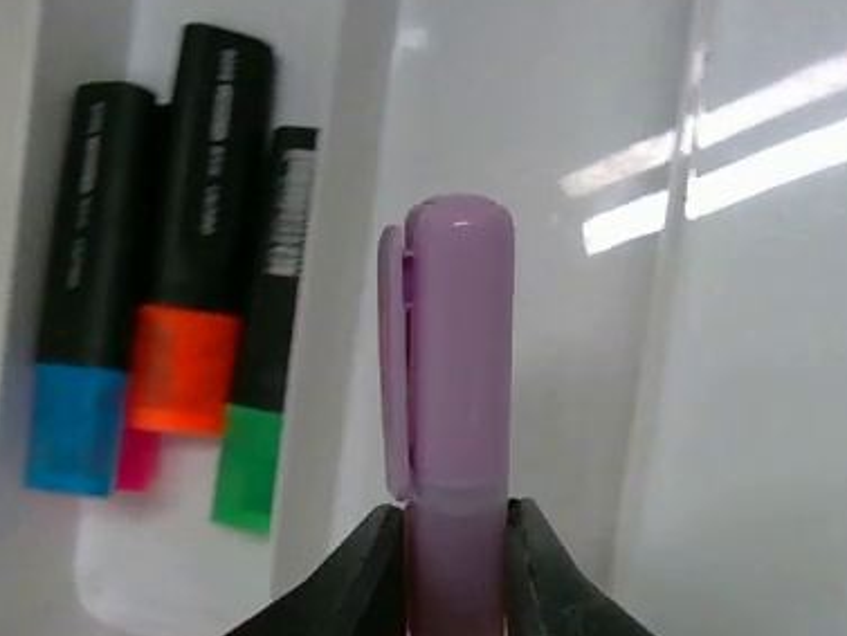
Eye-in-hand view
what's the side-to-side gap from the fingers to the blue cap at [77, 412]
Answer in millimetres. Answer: 97 left
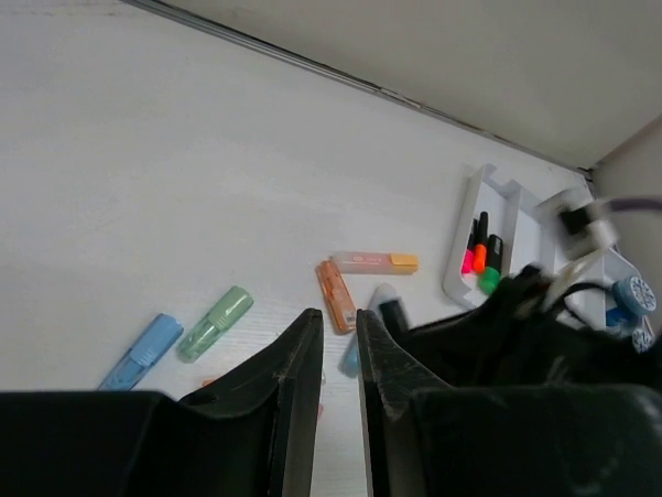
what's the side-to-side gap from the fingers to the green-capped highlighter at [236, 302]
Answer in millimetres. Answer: 109 left
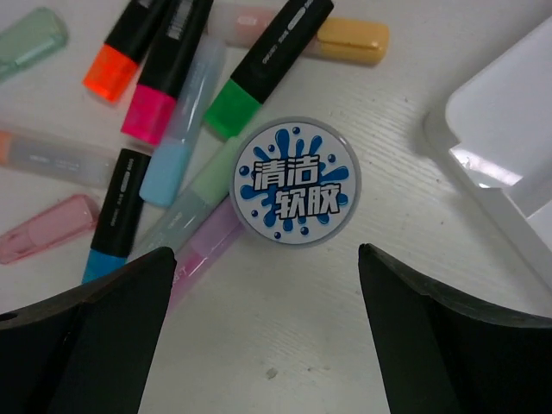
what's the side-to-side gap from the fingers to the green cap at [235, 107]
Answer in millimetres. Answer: 21 left
